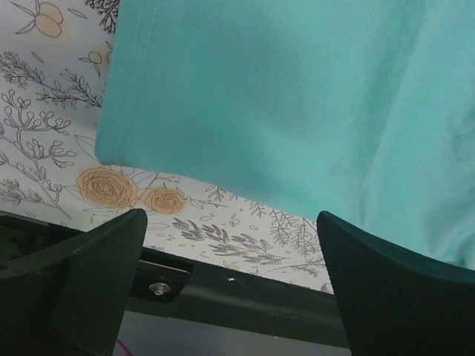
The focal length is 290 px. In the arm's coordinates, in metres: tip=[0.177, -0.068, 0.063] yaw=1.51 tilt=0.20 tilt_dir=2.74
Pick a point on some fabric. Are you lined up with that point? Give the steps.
Fabric: pixel (307, 107)
Going straight down, the gripper lands at: (224, 162)
Offset right in the image: about 0.046 m
Offset up in the image: about 0.038 m
Image right, in the arm's axes = (cos(yaw), sin(yaw)) = (cos(1.51), sin(1.51)) = (0.061, 0.998)
Image up, in the arm's axes = (-sin(yaw), cos(yaw)) = (-0.998, 0.061)
Move = offset right * image right + offset up * image up = 0.046 * (0.061, 0.998) + 0.038 * (-0.998, 0.061) = (-0.035, 0.048) m
Target = tip + move = (0.177, -0.068) + (-0.035, 0.048) = (0.142, -0.020) m
Distance to move = sqrt((-0.035)^2 + 0.048^2) = 0.059 m
Lined up (within 0.02 m)? 0.059 >= 0.02, so no
